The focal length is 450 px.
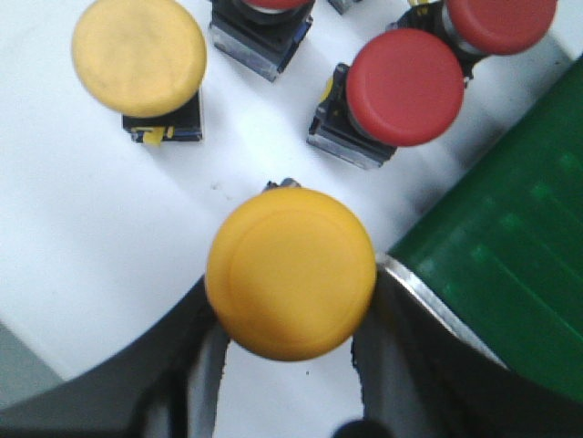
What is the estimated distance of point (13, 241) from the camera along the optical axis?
196mm

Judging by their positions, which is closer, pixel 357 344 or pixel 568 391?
pixel 357 344

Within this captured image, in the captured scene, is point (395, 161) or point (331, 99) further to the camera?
point (395, 161)

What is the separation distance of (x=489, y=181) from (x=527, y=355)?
0.060 metres

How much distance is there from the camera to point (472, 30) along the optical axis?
147 mm

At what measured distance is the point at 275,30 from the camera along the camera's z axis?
0.586 feet

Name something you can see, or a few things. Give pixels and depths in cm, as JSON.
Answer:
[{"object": "green belt", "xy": [510, 283], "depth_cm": 15.1}, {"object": "yellow button", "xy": [290, 272], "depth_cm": 10.0}, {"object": "white table", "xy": [82, 237], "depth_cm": 20.0}]

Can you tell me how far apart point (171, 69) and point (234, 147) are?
0.251 feet

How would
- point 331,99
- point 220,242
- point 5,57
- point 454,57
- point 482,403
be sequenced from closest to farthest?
point 482,403
point 220,242
point 454,57
point 331,99
point 5,57

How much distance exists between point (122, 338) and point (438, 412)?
165 millimetres

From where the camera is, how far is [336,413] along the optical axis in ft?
0.695

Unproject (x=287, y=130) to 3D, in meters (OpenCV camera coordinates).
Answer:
(-0.002, -0.033, 0.214)

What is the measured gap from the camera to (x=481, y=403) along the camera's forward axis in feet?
0.205

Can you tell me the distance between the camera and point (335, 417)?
21.2 cm

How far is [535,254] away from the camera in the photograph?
0.152 m

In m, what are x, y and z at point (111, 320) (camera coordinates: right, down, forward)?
(-0.080, 0.054, 0.200)

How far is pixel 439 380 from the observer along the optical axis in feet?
0.234

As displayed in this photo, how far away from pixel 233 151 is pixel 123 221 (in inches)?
2.32
